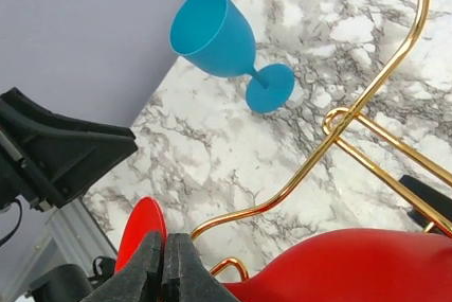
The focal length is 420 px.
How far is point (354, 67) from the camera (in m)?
0.509
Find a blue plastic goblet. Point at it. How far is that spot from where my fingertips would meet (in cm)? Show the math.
Where the fingertips would meet: at (167, 239), depth ≈ 14.9 cm
Blue plastic goblet: at (230, 37), depth ≈ 44.7 cm
Ahead = object depth - fingertip depth = 44.7 - 14.9 = 29.8 cm
Right of the fingertips ≈ 5.4 cm
Down from the fingertips ≈ -18.0 cm
Distance = sqrt(ahead^2 + right^2 + down^2) = sqrt(29.8^2 + 5.4^2 + (-18.0)^2) = 35.2 cm
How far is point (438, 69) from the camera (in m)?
0.446
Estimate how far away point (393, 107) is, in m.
0.464
